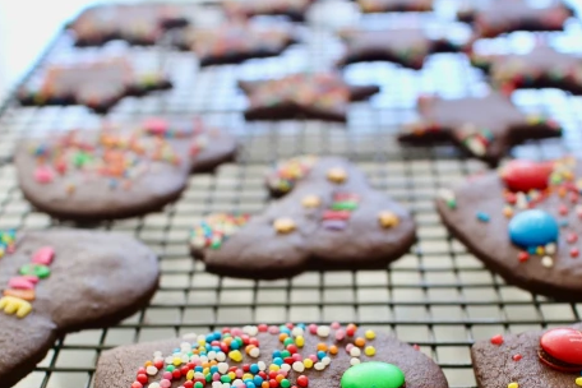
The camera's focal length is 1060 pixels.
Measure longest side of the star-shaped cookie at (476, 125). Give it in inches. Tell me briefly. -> About 2.0 in, I think.
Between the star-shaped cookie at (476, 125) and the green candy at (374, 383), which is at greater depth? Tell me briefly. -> Looks like the star-shaped cookie.
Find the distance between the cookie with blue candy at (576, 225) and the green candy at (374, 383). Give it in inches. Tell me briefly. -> roughly 3.6 in
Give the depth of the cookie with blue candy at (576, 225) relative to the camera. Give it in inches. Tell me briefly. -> Around 11.1 in.
